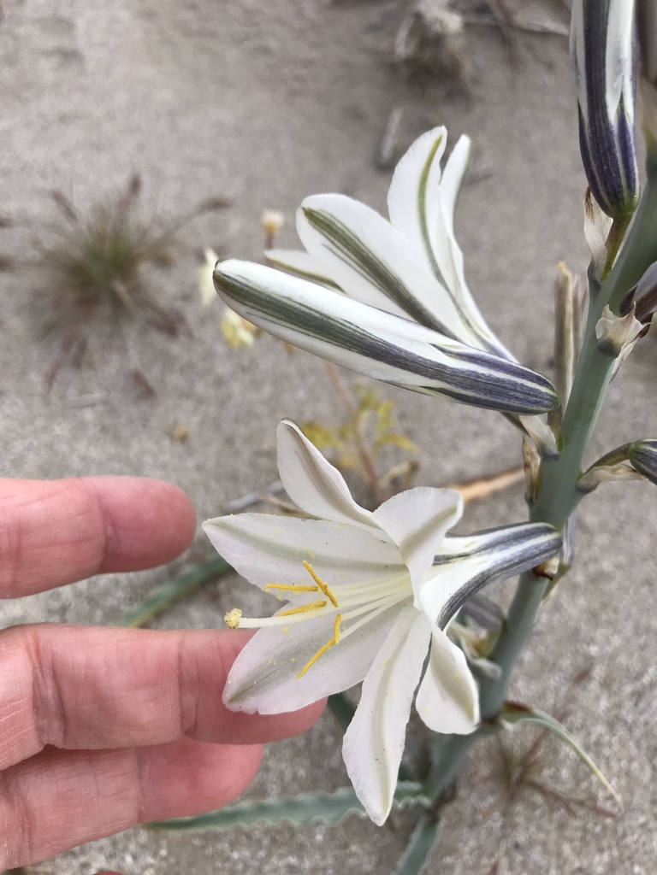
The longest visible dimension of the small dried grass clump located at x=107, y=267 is 7.5 centimetres.
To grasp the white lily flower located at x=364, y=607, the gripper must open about 5.9 centimetres.
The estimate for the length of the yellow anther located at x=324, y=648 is 1.1 centimetres.
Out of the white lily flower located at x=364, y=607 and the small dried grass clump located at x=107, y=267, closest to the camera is the white lily flower.
